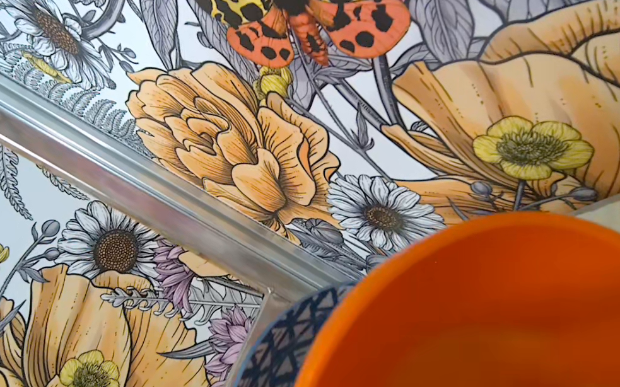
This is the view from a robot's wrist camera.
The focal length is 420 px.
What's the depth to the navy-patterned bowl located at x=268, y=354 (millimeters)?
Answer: 151 millimeters
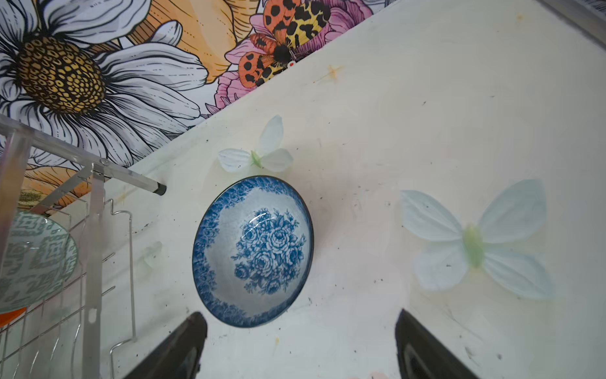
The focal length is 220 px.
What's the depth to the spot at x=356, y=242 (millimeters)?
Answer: 209 millimeters
